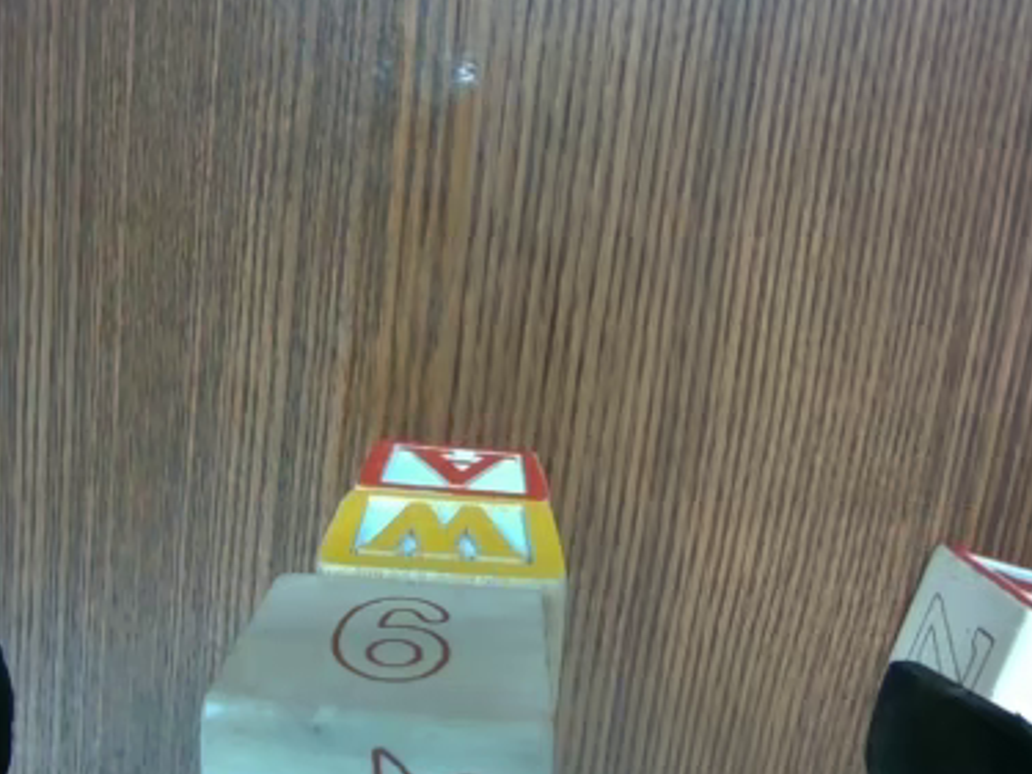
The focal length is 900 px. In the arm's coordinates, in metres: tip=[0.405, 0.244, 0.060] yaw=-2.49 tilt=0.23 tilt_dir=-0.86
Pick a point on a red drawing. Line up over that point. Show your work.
Red drawing: pixel (389, 651)
Where the gripper would land: (438, 705)
Offset right in the picture ≈ -0.004 m
Offset up in the picture ≈ 0.009 m
Picture right, in the arm's axes = (cos(yaw), sin(yaw)) = (cos(-2.49), sin(-2.49)) = (-0.795, -0.606)
Picture up, in the arm's axes = (-sin(yaw), cos(yaw)) = (0.606, -0.795)
Move = offset right * picture right + offset up * picture up = -0.004 * (-0.795, -0.606) + 0.009 * (0.606, -0.795) = (0.009, -0.005) m
Target = tip + move = (0.405, 0.244) + (0.009, -0.005) = (0.414, 0.239) m
Length of the move = sqrt(0.009^2 + (-0.005)^2) = 0.010 m
Lined up before moving (within 0.02 m)? 0.010 < 0.02, so yes
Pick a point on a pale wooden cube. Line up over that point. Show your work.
Pale wooden cube: pixel (378, 706)
Where the gripper would land: (438, 705)
Offset right in the picture ≈ -0.004 m
Offset up in the picture ≈ 0.009 m
Picture right, in the arm's axes = (cos(yaw), sin(yaw)) = (cos(-2.49), sin(-2.49)) = (-0.795, -0.606)
Picture up, in the arm's axes = (-sin(yaw), cos(yaw)) = (0.606, -0.795)
Move = offset right * picture right + offset up * picture up = -0.004 * (-0.795, -0.606) + 0.009 * (0.606, -0.795) = (0.009, -0.005) m
Target = tip + move = (0.405, 0.244) + (0.009, -0.005) = (0.414, 0.239) m
Length of the move = sqrt(0.009^2 + (-0.005)^2) = 0.010 m
Lined up before moving (within 0.02 m)? 0.010 < 0.02, so yes
